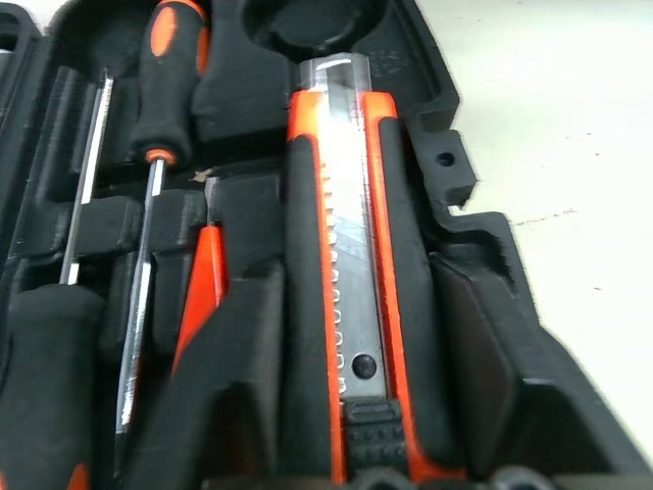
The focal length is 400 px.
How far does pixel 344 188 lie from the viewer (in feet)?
0.318

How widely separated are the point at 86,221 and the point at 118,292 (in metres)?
0.025

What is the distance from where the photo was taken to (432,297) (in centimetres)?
8.3

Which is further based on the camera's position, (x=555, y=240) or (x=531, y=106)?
(x=531, y=106)

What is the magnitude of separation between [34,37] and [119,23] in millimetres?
34

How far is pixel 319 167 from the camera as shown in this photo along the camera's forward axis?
0.097 meters

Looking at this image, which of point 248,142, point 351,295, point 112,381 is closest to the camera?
point 351,295

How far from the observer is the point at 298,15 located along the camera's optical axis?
158 millimetres

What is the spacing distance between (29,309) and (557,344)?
12.1 cm

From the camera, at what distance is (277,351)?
0.070 meters

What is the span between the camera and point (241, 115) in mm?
133

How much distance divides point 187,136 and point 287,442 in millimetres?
105

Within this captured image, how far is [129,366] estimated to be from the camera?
0.102 meters

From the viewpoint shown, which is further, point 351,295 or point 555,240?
point 555,240

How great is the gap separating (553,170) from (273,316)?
110mm

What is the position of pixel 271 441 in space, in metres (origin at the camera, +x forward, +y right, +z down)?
(0.063, -0.009, 0.031)

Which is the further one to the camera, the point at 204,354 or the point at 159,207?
the point at 159,207

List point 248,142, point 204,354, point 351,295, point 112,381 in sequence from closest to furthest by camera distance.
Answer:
point 204,354
point 351,295
point 112,381
point 248,142

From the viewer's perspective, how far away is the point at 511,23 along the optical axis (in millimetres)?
166

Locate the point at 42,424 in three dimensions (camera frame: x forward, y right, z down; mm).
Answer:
(92, -66, 41)

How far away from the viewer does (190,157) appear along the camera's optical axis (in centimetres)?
13.9

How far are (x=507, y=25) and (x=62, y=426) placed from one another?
0.204 meters

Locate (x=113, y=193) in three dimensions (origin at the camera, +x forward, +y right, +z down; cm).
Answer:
(14.2, -7.5, -1.8)
